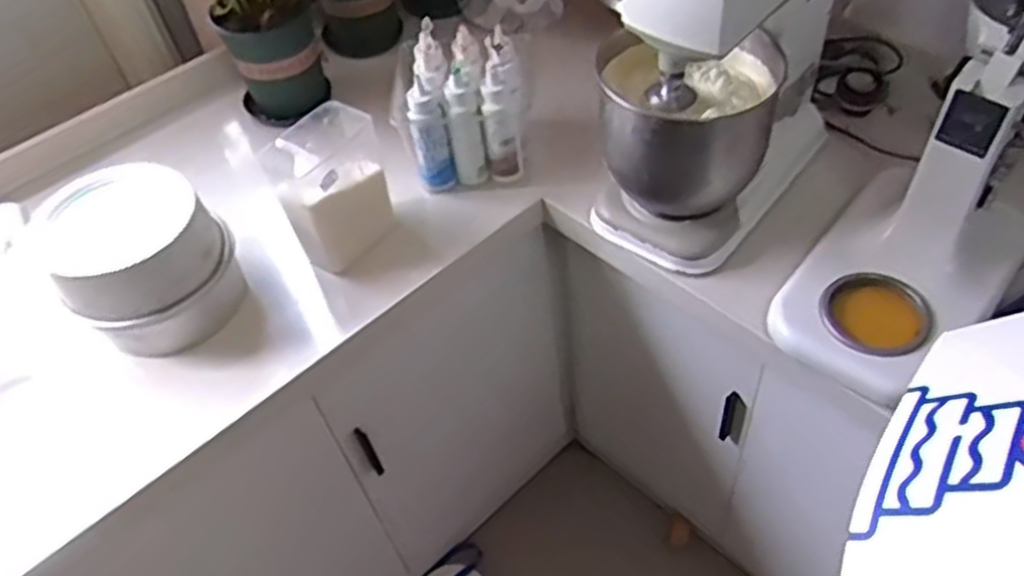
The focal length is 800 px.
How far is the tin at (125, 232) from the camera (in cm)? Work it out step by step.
Edge pixels: (56, 289), (200, 198)
Physical size ≈ 21.2 cm
Size in pixels = √((200 - 56)² + (289 - 198)²) = 170 px
Distance from the camera = focal length · physical size / size in pixels = 800 · 21.2 / 170 = 99.8 cm
